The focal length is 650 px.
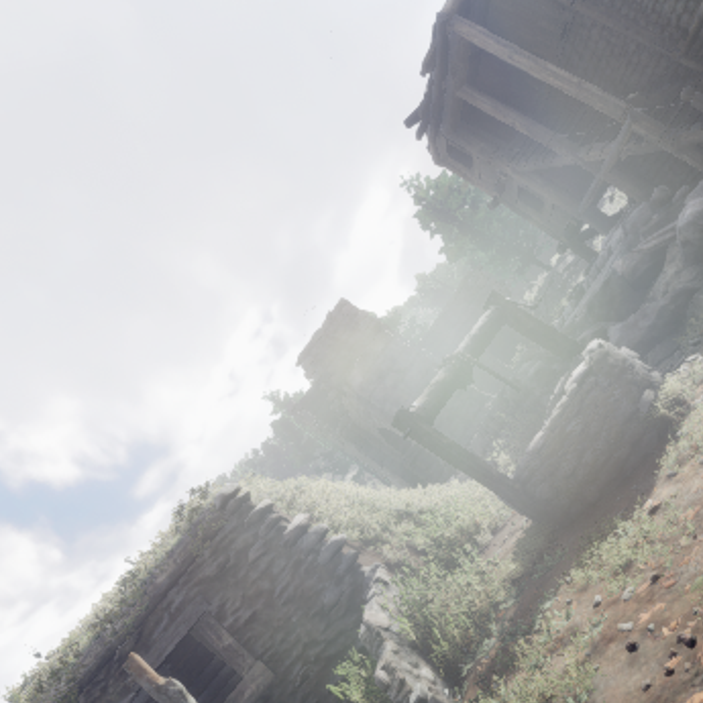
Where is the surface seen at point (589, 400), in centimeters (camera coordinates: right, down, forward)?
(218, 44, 583)

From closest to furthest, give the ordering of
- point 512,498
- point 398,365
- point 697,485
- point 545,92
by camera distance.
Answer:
point 697,485 < point 512,498 < point 545,92 < point 398,365

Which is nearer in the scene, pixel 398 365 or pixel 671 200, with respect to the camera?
pixel 671 200

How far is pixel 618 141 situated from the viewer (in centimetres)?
1603

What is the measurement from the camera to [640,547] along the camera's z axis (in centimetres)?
447

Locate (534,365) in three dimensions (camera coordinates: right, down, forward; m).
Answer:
(3.12, 0.24, 10.89)

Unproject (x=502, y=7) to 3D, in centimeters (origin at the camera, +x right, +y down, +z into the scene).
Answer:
(424, -964, 1796)

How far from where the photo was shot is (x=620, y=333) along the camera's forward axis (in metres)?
8.34

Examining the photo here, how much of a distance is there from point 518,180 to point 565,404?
631 inches

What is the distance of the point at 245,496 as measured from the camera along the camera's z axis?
8337 mm

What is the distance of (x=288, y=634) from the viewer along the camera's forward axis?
7910 mm

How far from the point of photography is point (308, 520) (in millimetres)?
8208

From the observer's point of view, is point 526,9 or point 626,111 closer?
point 626,111

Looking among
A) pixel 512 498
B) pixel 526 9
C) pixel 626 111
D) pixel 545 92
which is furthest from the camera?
pixel 545 92

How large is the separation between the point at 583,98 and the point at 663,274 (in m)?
8.54

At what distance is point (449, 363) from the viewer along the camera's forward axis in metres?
6.84

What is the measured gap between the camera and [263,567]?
26.7ft

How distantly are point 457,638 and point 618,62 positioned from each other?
16.4 meters

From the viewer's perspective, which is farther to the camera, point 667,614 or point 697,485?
point 697,485

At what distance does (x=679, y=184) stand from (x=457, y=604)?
17383 millimetres

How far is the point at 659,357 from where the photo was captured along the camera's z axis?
26.2 feet

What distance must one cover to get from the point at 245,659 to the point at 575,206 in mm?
16436

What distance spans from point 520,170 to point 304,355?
16482 mm
